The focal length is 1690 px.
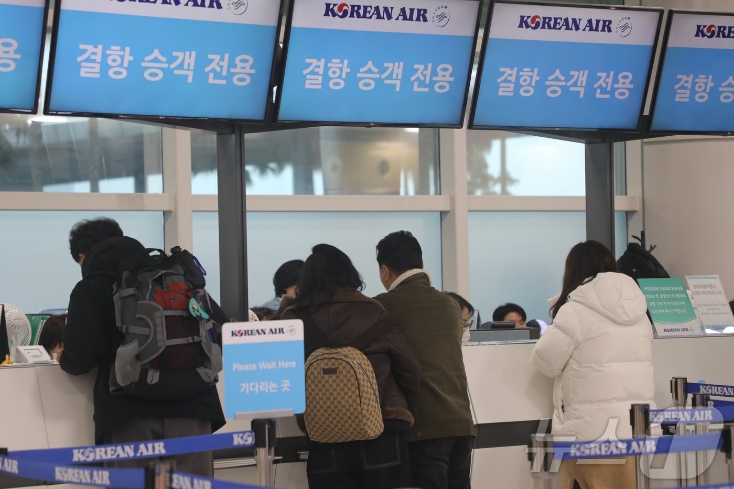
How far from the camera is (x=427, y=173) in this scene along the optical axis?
57.4ft

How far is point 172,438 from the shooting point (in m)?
5.71

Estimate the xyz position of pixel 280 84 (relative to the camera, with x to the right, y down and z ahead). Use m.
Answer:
(-0.41, -0.76, 8.02)

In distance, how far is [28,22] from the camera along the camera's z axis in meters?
7.12

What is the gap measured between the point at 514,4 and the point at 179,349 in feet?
11.3

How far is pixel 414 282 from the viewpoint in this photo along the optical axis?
6844mm

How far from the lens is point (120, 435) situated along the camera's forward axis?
602 cm

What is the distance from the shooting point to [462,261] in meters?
17.0

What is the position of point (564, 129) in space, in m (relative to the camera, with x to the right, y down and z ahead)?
(1.07, -0.62, 9.12)

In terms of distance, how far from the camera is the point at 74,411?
21.8 feet

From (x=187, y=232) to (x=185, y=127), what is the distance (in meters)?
7.38

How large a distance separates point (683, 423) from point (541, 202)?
1079 centimetres

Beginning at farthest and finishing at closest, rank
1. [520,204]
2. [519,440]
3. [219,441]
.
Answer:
[520,204] → [519,440] → [219,441]

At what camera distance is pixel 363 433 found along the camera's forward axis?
600 cm

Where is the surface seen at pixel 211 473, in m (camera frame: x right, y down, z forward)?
(-0.58, 0.86, 6.34)

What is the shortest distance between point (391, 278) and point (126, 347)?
5.28 feet

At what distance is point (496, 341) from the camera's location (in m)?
8.92

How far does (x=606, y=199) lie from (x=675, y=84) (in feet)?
2.71

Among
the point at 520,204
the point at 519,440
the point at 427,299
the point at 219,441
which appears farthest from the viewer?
the point at 520,204

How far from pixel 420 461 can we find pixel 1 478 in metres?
1.62

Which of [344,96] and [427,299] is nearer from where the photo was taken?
[427,299]

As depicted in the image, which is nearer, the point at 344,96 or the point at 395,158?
the point at 344,96

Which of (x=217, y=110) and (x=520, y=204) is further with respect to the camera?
(x=520, y=204)
